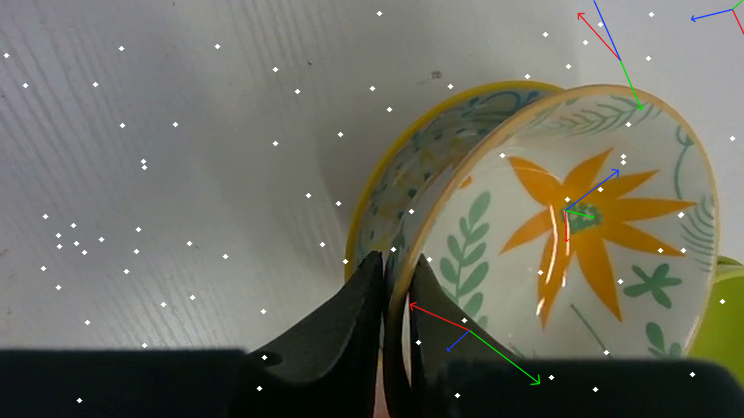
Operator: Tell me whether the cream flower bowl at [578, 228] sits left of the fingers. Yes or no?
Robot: no
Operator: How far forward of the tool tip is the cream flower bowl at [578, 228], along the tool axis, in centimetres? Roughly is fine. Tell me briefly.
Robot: Approximately 4 cm.
